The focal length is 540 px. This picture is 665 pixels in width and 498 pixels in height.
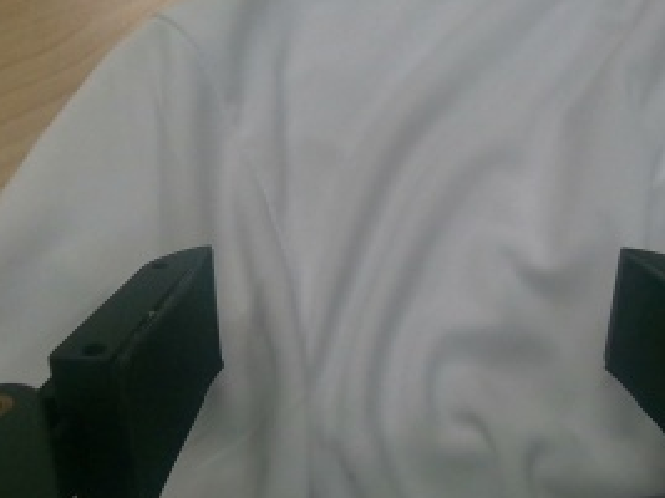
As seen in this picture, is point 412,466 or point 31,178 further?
point 31,178

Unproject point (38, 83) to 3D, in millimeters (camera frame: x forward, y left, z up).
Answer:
(152, 80, 45)

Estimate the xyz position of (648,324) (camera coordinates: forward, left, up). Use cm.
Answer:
(7.9, -4.8, -1.2)

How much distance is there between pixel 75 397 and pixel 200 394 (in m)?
0.024

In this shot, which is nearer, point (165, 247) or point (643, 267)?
point (643, 267)

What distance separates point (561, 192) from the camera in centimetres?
11.2

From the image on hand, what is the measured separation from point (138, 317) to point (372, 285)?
0.149 feet

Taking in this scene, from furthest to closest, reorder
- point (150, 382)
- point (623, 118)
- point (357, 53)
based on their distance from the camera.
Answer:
point (357, 53), point (623, 118), point (150, 382)

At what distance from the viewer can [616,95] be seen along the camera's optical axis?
4.88 inches

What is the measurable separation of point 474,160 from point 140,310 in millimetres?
79

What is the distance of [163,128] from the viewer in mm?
127

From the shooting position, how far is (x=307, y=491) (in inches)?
3.48

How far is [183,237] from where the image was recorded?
0.368 ft

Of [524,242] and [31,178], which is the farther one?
[31,178]

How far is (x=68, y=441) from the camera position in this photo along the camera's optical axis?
0.065 m

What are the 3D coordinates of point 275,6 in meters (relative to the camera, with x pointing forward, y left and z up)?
(0.155, 0.016, 0.069)

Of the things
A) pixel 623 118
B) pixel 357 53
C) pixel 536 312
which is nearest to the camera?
pixel 536 312

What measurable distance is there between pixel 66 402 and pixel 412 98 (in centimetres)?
9.9

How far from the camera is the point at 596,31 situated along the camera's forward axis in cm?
14.4

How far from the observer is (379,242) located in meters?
0.109

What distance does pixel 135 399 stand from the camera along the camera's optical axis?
0.067m

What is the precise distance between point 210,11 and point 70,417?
11.7 cm

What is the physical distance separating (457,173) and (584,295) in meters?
0.038
